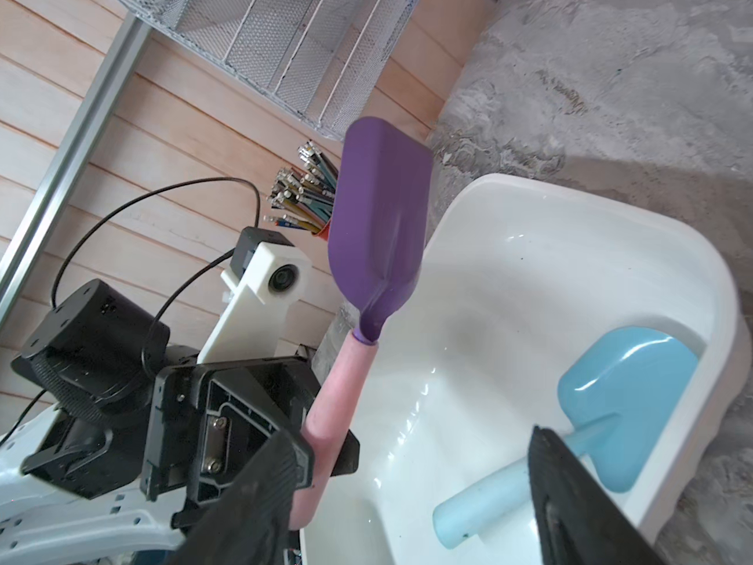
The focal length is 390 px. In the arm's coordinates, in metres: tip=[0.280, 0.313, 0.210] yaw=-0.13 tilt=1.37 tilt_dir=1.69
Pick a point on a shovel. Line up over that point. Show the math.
Shovel: pixel (378, 227)
Spot straight below the gripper: (745, 550)
Gap right in the image ≈ -0.029 m
Gap up in the image ≈ 0.097 m
Image right, in the arm's axes = (cos(yaw), sin(yaw)) = (cos(-0.13), sin(-0.13)) = (0.992, -0.130)
Image up, in the arm's axes = (-sin(yaw), cos(yaw)) = (0.130, 0.992)
Move = gap right × image right + gap up × image up = -0.029 × (0.992, -0.130) + 0.097 × (0.130, 0.992) = (-0.016, 0.100) m
Goal = tip + move = (0.280, 0.313) + (-0.016, 0.100) = (0.264, 0.413) m
Length of the move = √((-0.016)² + 0.100²) = 0.101 m
Lined up before moving (within 0.02 m)? 0.101 ≥ 0.02, so no
